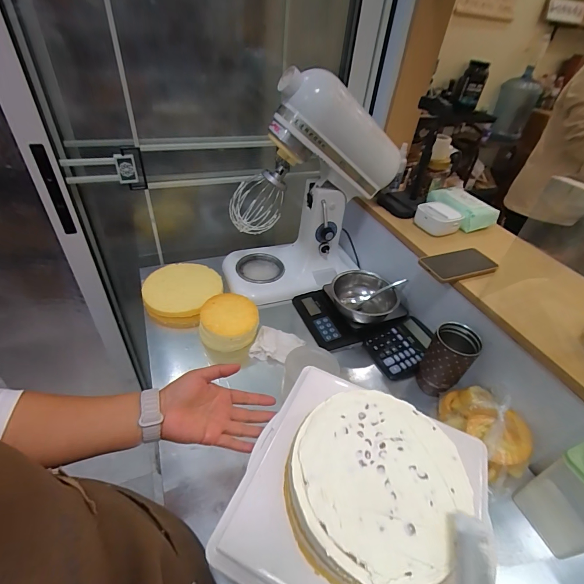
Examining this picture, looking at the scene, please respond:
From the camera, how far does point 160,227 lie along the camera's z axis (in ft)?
3.98

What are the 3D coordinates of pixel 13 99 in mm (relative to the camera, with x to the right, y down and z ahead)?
(-591, -409, 697)

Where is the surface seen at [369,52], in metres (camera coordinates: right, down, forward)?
(0.181, -0.558, 0.763)

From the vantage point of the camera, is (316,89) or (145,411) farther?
(316,89)

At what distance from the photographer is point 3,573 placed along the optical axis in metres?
0.16

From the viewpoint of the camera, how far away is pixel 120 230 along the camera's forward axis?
1513 millimetres

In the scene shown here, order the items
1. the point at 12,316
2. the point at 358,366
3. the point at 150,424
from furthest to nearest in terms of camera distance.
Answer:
the point at 12,316 → the point at 358,366 → the point at 150,424

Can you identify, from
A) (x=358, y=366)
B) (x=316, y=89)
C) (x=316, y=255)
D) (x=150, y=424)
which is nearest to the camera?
(x=150, y=424)

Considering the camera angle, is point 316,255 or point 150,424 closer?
point 150,424

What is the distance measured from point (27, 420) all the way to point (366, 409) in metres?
0.38

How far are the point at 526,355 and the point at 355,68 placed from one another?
0.72 metres

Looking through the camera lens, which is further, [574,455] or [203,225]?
[203,225]

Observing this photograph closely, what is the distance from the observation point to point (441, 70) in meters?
1.89

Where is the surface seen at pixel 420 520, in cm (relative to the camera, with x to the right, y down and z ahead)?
(12.3, 21.9, 31.4)

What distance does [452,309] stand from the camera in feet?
2.29

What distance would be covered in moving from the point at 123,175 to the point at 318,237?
1.683ft

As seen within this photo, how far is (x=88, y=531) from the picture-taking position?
239mm

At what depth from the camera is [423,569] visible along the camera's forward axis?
0.947 feet

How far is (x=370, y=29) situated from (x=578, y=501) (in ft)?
3.12

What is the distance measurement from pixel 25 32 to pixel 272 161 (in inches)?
23.91

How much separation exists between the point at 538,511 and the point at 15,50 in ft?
4.22

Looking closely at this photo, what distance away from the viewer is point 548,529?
502mm

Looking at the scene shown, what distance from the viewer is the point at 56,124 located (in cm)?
78.4
